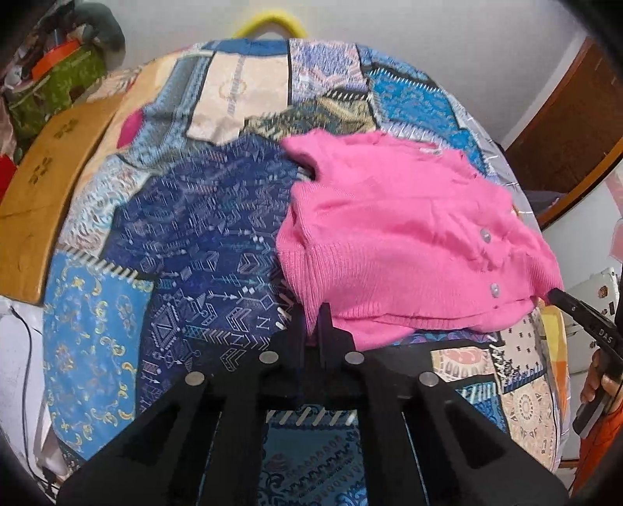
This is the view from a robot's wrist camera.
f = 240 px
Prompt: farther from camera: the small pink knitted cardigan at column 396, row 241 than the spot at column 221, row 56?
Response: nope

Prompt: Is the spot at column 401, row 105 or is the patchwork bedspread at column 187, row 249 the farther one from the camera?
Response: spot at column 401, row 105

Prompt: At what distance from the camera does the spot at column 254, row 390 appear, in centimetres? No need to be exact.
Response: 6

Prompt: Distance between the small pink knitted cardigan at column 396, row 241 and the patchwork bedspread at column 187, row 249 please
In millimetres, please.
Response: 162

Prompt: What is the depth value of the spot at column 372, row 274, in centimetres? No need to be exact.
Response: 14

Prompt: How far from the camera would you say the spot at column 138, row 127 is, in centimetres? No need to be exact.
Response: 27

